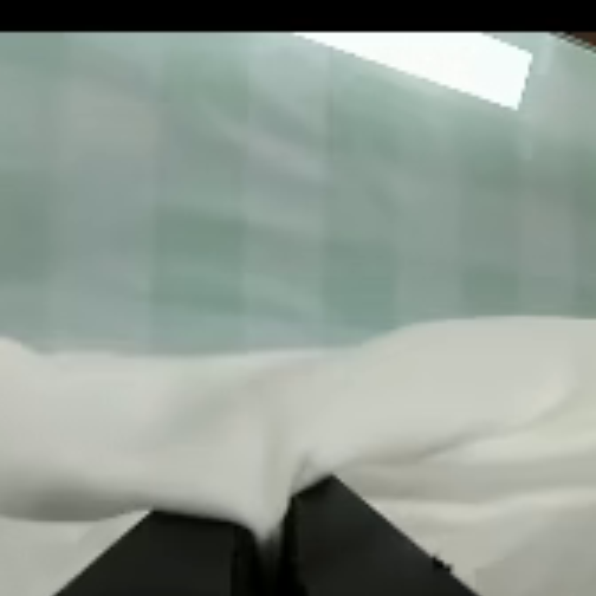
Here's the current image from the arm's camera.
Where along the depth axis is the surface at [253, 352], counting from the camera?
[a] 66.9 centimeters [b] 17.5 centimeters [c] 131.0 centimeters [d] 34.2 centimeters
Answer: [d]
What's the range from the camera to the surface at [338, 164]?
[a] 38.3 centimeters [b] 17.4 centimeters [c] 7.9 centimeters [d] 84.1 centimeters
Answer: [a]
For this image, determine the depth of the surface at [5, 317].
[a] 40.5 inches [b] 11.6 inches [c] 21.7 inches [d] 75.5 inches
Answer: [b]
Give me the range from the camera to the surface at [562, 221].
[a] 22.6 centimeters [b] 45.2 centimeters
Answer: [b]
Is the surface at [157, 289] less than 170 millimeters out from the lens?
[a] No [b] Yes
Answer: [a]
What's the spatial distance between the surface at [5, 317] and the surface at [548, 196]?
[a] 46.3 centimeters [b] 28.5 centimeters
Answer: [b]
